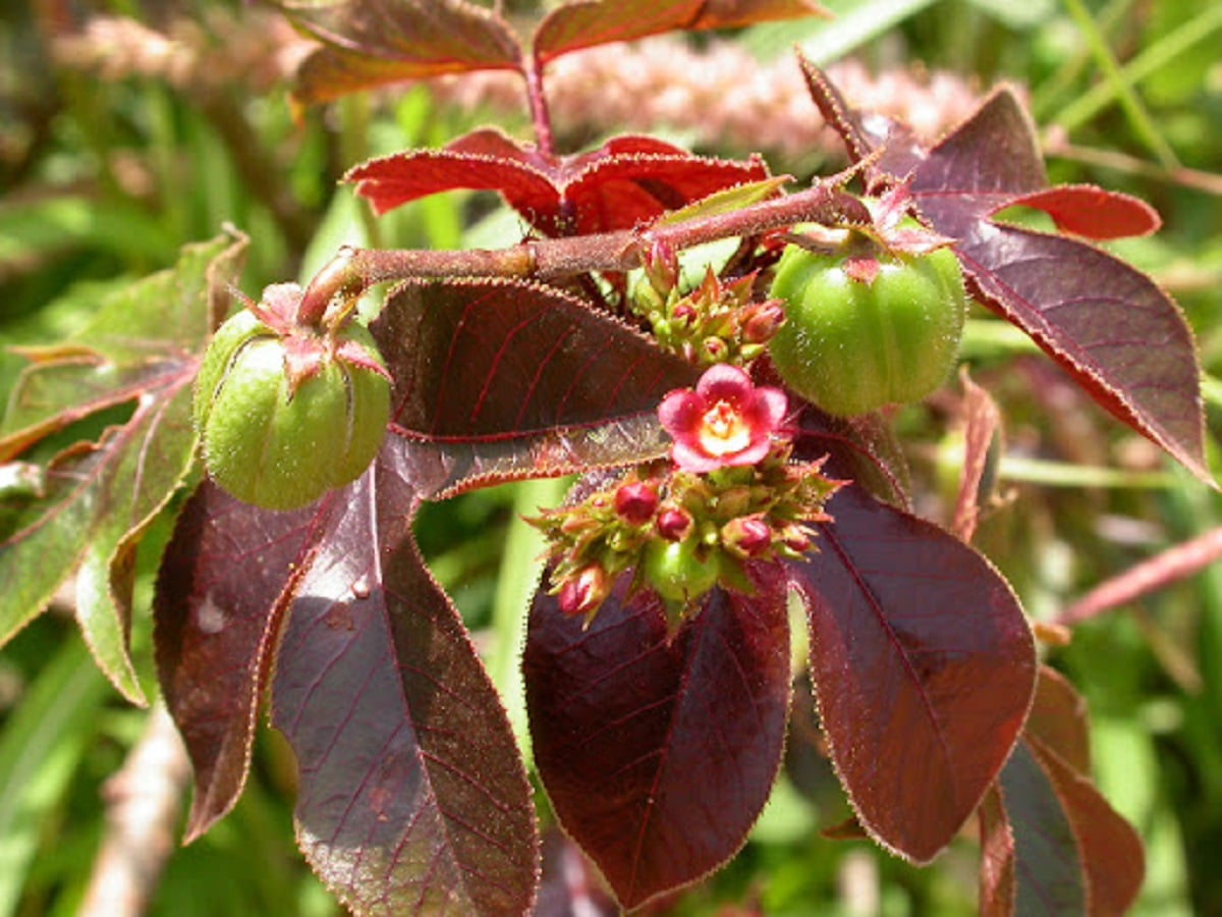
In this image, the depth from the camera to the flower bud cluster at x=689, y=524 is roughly 5.3 inches.
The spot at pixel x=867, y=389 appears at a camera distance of 5.5 inches.
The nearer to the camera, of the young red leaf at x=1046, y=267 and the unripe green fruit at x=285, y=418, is the unripe green fruit.
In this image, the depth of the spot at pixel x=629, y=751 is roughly 5.7 inches.
